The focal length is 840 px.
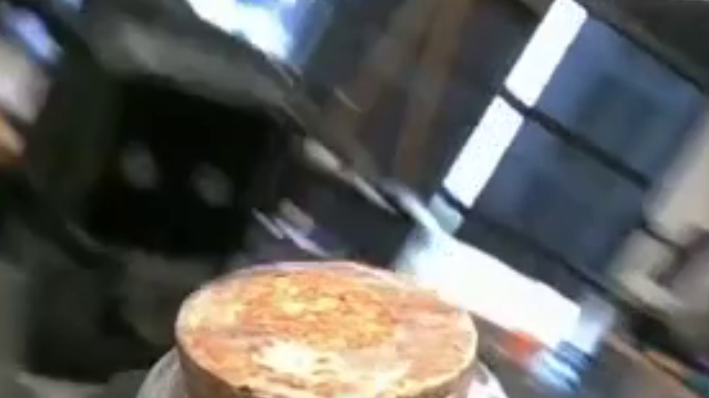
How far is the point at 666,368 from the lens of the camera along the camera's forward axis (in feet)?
12.150

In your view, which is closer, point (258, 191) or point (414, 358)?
point (414, 358)

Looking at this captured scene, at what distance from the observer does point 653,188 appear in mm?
4510

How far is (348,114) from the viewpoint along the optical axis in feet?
13.260

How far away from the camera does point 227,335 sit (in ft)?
0.267

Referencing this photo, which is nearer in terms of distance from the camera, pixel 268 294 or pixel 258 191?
pixel 268 294

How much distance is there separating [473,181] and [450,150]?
0.204 metres

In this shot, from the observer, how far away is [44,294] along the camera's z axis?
17.7 centimetres

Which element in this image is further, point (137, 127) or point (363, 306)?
point (137, 127)

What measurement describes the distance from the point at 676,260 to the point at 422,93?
5.111 feet

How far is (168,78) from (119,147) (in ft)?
0.063

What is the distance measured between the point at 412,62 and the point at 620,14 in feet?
3.416

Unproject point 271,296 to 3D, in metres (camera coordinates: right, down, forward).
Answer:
(-0.009, 0.011, 0.089)

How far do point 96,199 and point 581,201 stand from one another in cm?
444.1

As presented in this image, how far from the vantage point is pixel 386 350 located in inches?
3.21

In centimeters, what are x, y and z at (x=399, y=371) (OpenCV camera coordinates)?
(0.4, 1.6, 7.8)

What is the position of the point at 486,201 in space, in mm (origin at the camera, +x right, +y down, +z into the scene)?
(651, 21, 4371)

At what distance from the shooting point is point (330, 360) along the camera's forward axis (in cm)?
7.9

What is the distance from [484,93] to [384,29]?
61.4 centimetres

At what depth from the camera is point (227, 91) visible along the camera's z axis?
0.643ft

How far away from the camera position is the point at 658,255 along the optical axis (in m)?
4.460
